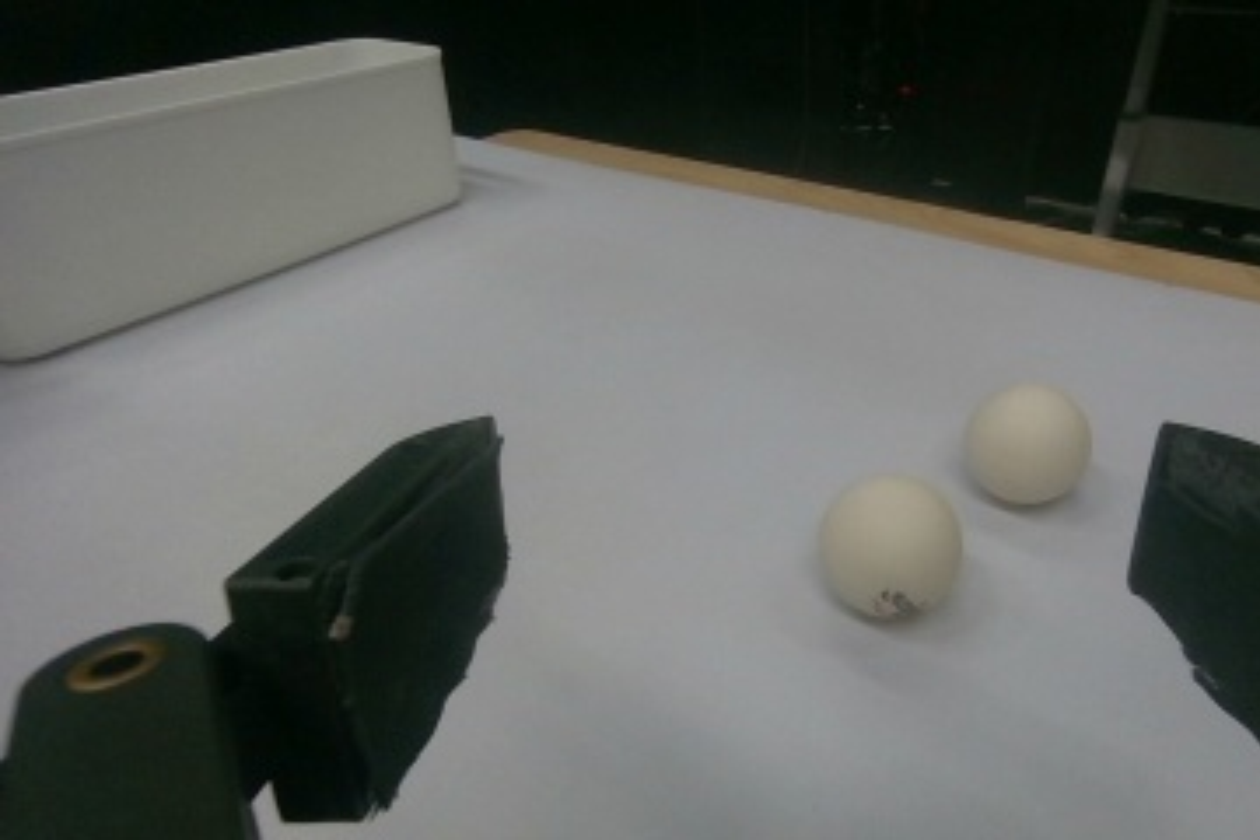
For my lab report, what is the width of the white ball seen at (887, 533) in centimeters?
3.8

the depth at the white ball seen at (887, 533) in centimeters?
20.3

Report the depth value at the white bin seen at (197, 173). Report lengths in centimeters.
37.4

